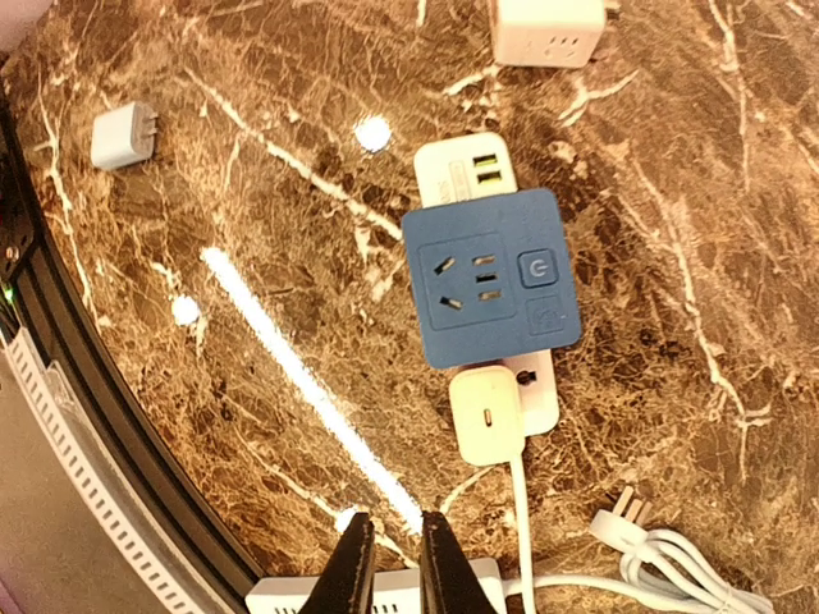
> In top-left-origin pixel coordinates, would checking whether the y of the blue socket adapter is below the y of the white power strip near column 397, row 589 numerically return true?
Yes.
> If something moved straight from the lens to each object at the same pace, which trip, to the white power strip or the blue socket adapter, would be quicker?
The white power strip.
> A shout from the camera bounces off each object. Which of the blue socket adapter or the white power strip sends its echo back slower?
The blue socket adapter.
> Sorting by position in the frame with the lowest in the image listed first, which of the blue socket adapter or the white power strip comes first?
The white power strip.
